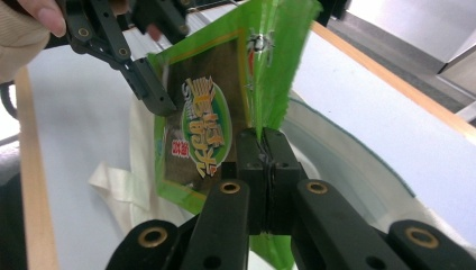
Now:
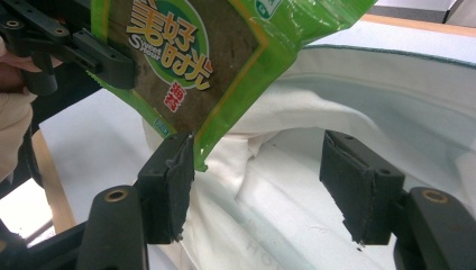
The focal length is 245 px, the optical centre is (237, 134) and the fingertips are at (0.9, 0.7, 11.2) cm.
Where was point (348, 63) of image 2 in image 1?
[317, 126]
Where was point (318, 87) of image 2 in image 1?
[291, 130]
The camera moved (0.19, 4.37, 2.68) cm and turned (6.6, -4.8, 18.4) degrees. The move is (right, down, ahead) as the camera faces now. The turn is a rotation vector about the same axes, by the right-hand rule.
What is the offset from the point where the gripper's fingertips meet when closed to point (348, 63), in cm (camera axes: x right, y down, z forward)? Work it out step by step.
Same point in image 1: (317, 126)
Lens distortion: small
With the camera's turn undone = (317, 126) rotated by (-6.6, 4.8, -18.4) degrees = (337, 125)
Shift in y = 125 - 63 = 62 px
Pixels from centre = 125 - 134 = -9 px
Depth = (focal length * move down - pixels from centre * move ahead) / shift = (245 * 4.37 - (-9) * 2.68) / 62 = (1070.65 - (-24.12)) / 62 = 1094.77 / 62 = 17.7 cm
Right of the camera = (x - centre x) * depth / focal length = (348 - 237) * 17.7 / 245 = 8.0 cm
Down from the camera = (y - centre y) * depth / focal length = (63 - 134) * 17.7 / 245 = -5.1 cm
Offset = (right, down, depth) - fingertips = (8.0, -5.1, 17.7) - (0.9, 0.7, 11.2) = (7.1, -5.8, 6.5) cm
Between the fingers? no
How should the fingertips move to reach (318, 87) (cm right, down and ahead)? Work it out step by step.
Same point in image 1: (291, 130)
Lens distortion: small
With the camera's turn undone = (291, 130) rotated by (-6.6, 4.8, -18.4) degrees = (313, 137)
Shift in y = 137 - 87 = 50 px
Pixels from centre = 137 - 134 = 3 px
Depth = (focal length * move down - pixels from centre * move ahead) / shift = (245 * 4.37 - 3 * 2.68) / 50 = (1070.65 - 8.04) / 50 = 1062.61 / 50 = 21.3 cm
Right of the camera = (x - centre x) * depth / focal length = (318 - 237) * 21.3 / 245 = 7.0 cm
Down from the camera = (y - centre y) * depth / focal length = (87 - 134) * 21.3 / 245 = -4.1 cm
Offset = (right, down, depth) - fingertips = (7.0, -4.1, 21.3) - (0.9, 0.7, 11.2) = (6.1, -4.8, 10.1) cm
Between the fingers? no
